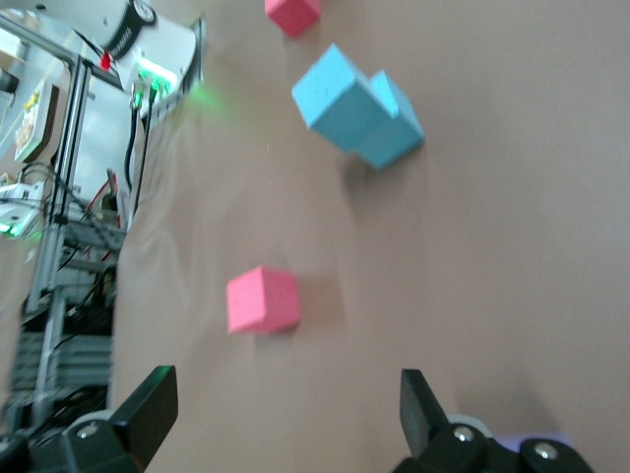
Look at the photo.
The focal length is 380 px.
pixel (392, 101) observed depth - 372 mm.
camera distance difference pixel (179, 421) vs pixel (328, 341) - 127 mm.
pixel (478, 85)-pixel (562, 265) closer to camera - Pixel (562, 265).
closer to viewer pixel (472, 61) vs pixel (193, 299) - Pixel (472, 61).
